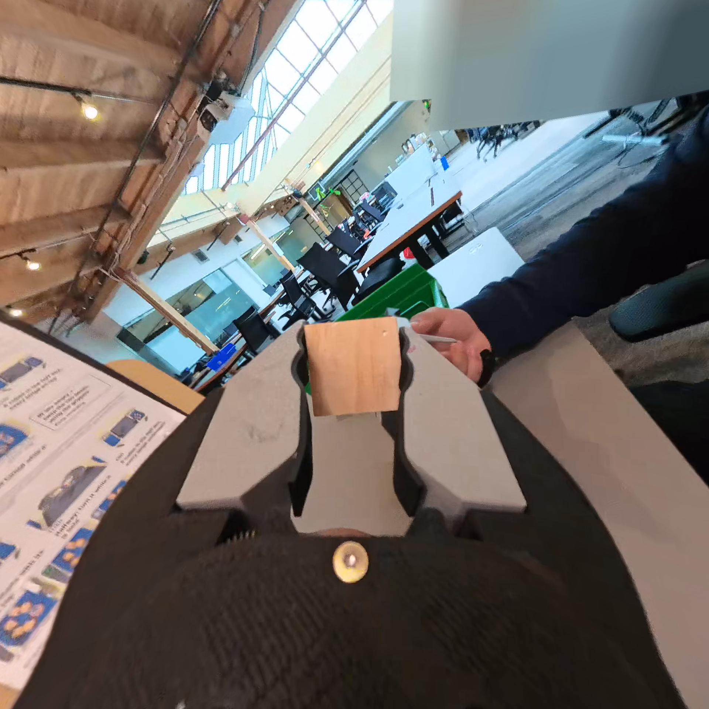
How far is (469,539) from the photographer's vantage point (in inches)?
2.42

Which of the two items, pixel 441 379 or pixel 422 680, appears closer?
pixel 422 680

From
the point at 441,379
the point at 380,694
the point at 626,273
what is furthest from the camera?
the point at 626,273

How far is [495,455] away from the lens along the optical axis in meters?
0.07

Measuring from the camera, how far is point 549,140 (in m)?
3.93

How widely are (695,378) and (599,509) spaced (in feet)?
3.62

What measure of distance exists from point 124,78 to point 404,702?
4811 millimetres

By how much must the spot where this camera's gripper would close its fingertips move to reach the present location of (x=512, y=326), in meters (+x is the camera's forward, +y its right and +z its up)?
(0.201, 0.189, 0.019)

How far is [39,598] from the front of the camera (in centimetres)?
29.3

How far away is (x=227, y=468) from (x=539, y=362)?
0.36m

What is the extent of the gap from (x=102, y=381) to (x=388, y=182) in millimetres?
3758

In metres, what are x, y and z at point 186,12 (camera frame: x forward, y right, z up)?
(2.978, -1.680, 3.425)

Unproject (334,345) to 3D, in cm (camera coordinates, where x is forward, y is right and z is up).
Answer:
(12.4, -0.8, 0.4)

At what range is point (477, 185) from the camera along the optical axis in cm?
476.8

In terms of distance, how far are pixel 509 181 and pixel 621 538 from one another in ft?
15.05

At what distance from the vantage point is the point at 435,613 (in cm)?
4.4

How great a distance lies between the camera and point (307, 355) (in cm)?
12.4

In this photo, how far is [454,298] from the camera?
0.61 m

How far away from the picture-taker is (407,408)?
86 mm

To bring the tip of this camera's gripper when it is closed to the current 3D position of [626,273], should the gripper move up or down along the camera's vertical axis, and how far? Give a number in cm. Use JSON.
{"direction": "up", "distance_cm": 7.2}

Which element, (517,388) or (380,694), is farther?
(517,388)

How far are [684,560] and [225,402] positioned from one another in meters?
0.26

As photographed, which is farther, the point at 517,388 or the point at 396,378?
the point at 517,388

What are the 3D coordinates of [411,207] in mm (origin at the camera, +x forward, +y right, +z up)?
(2470, 471, 1219)

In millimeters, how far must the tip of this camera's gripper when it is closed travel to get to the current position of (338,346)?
32

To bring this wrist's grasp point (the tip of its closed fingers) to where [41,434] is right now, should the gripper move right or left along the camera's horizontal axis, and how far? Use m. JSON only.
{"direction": "left", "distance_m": 0.384}

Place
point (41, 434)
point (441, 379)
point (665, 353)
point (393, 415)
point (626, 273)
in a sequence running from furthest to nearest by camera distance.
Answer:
point (665, 353) → point (41, 434) → point (626, 273) → point (393, 415) → point (441, 379)
